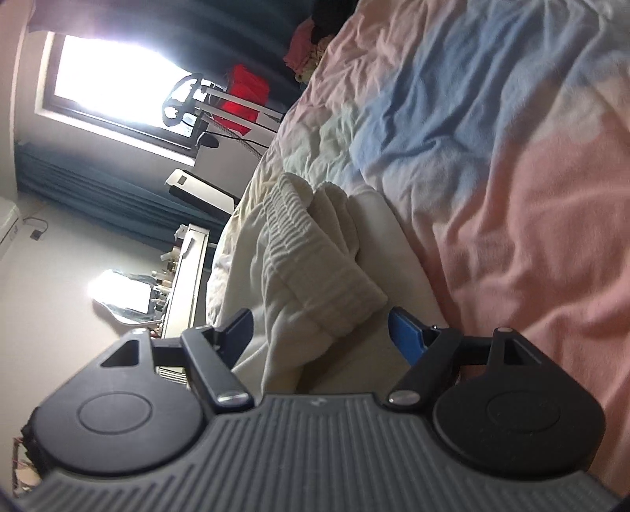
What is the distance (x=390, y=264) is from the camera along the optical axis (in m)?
0.189

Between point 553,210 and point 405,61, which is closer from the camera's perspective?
point 553,210

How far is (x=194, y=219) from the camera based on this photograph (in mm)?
2295

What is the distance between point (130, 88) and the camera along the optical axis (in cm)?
156.7

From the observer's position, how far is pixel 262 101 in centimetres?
126.8

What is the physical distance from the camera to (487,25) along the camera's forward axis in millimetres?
194

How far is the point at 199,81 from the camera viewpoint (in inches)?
48.27

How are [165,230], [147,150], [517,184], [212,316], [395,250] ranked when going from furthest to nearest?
[165,230]
[147,150]
[212,316]
[395,250]
[517,184]

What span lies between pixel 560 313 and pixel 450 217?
0.343 feet

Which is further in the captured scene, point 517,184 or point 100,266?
point 100,266

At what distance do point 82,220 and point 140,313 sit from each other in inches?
47.33

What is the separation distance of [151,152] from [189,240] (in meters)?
0.809

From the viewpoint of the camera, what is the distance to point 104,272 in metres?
2.009

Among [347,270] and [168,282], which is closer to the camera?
[347,270]

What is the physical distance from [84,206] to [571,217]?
310.5cm

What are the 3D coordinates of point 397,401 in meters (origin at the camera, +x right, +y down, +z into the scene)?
(0.017, 0.034, 0.057)

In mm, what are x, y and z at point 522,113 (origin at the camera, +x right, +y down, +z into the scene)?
(140, -93, 154)

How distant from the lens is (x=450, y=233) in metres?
0.188

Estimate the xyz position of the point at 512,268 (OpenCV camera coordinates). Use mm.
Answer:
(107, 12, 139)

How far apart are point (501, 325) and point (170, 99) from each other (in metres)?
1.410

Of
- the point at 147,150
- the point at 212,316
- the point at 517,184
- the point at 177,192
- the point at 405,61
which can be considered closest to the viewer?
the point at 517,184

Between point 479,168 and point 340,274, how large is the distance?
0.124m

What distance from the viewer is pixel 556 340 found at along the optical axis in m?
0.104
